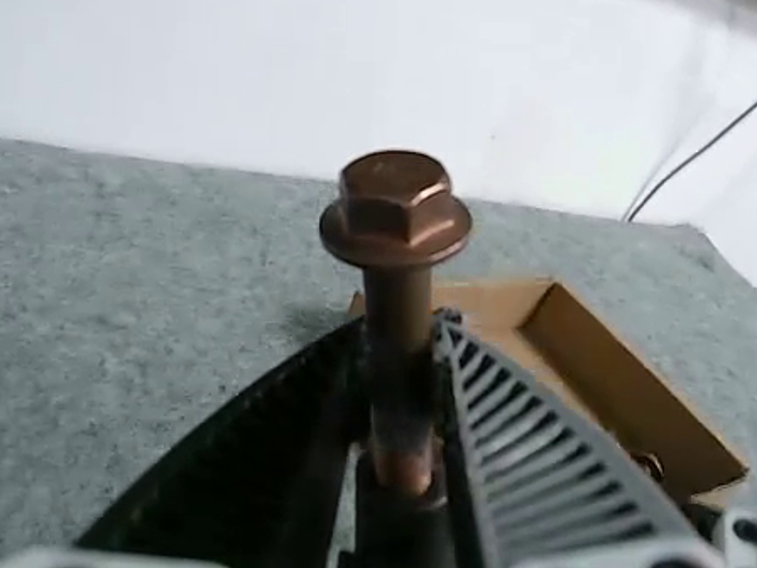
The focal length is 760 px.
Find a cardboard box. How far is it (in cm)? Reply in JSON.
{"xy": [533, 318], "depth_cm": 47.3}
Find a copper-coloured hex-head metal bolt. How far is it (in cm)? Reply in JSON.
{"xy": [397, 220], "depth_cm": 10.4}
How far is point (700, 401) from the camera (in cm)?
48.8
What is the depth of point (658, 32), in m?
0.621
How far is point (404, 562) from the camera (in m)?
0.131
